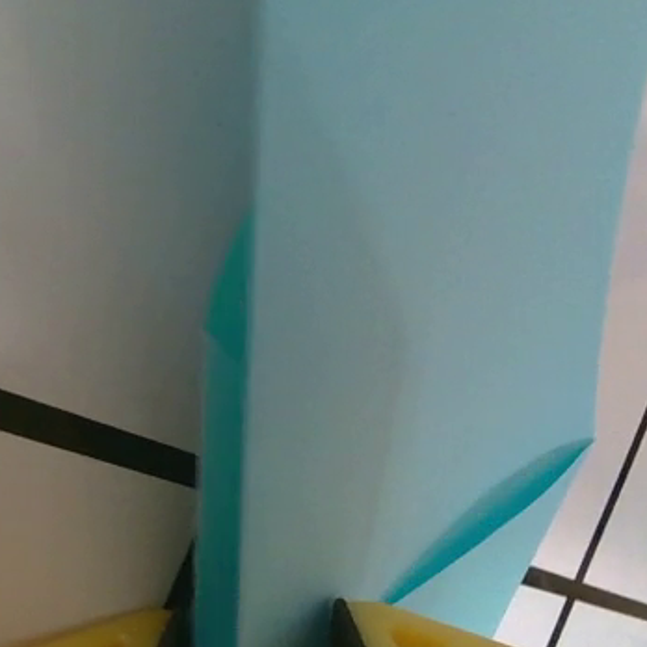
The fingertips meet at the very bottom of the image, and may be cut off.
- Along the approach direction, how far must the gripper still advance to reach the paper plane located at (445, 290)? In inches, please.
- I'd say 1.2 inches.
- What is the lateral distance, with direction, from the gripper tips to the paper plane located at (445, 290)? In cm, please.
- From here, 2.7 centimeters to the right.
